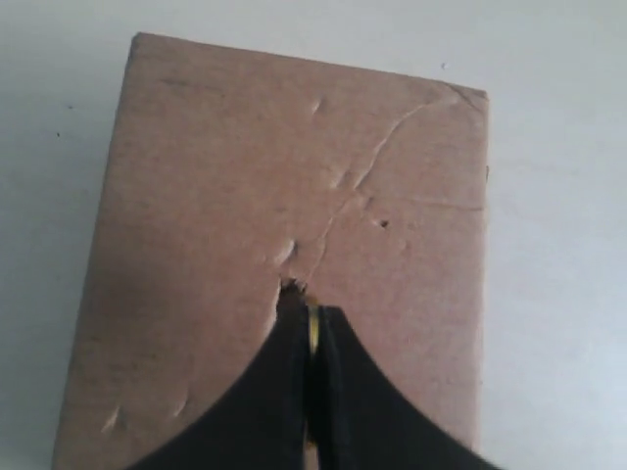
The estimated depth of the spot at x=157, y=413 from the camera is 6 in.
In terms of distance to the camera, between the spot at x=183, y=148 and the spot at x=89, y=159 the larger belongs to the spot at x=89, y=159.
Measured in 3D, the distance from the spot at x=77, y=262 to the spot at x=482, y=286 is 8 in.
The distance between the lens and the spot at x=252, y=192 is 6 in.
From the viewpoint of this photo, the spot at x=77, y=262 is 10 in away.
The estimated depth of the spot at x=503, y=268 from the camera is 11 in.
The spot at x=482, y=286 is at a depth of 7 in.
